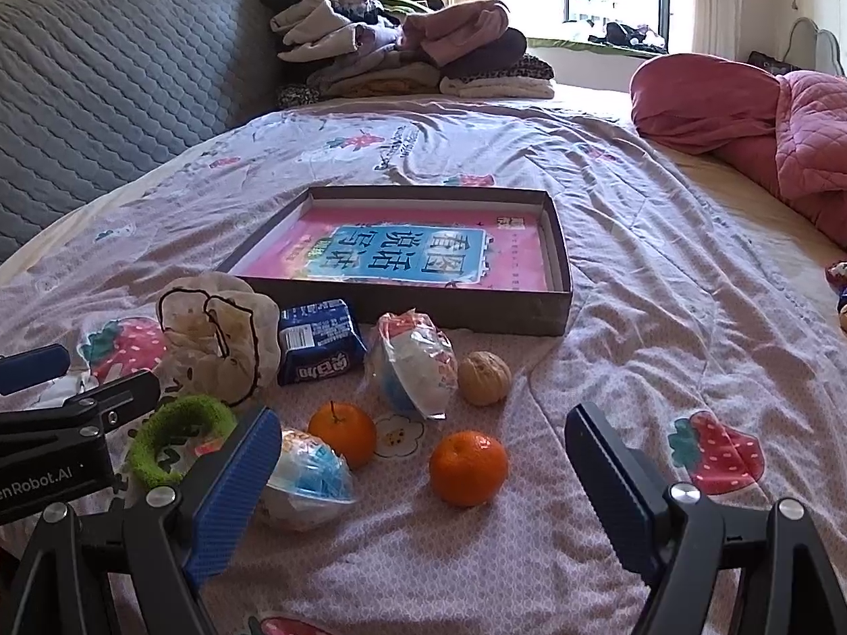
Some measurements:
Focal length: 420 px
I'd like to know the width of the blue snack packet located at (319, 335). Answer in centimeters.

5.3 cm

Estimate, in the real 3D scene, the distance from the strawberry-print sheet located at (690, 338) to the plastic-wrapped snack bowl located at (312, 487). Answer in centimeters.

28.7 cm

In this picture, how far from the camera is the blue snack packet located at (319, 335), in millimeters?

271 mm

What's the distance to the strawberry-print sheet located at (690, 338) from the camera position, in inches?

11.0 in

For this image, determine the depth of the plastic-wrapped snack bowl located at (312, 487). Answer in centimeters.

16.6 cm

